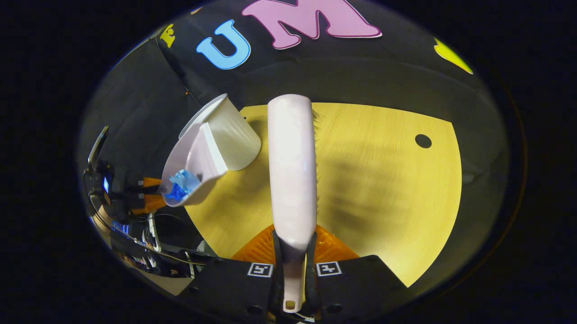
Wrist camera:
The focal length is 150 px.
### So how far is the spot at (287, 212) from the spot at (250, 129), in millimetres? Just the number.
442

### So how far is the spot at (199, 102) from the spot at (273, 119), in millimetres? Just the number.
1205

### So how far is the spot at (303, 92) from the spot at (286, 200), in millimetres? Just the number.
569

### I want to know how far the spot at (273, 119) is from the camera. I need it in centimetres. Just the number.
10.5

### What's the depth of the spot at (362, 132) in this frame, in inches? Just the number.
14.7

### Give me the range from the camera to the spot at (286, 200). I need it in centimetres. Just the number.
10.2

